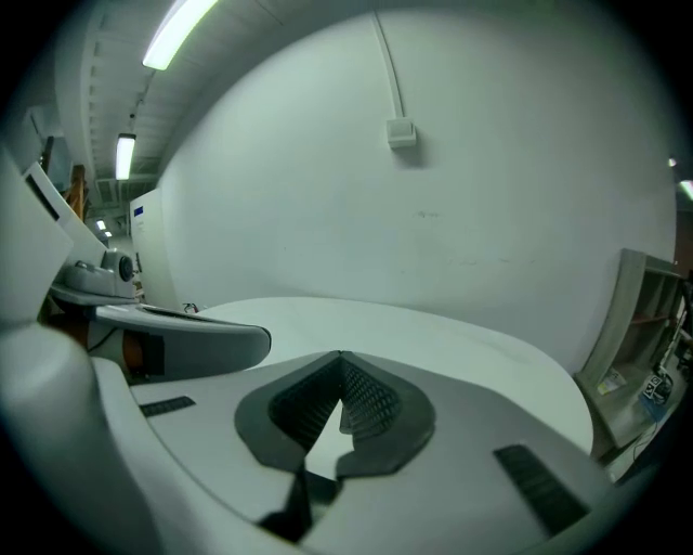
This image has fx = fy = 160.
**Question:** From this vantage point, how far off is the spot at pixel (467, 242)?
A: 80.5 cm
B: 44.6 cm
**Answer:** B

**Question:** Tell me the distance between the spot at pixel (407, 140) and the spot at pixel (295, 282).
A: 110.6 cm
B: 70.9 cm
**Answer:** B

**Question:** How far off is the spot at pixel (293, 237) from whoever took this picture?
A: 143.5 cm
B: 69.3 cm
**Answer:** B

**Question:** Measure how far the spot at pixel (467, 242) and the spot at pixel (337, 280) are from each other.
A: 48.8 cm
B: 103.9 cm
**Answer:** A

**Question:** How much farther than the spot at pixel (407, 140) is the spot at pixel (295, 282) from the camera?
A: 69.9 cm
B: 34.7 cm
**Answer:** B

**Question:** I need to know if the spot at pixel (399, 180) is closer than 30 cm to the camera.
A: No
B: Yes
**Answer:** A

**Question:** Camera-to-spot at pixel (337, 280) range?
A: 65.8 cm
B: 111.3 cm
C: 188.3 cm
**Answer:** A

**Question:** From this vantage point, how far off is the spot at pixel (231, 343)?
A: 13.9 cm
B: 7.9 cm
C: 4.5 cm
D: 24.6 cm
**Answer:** B

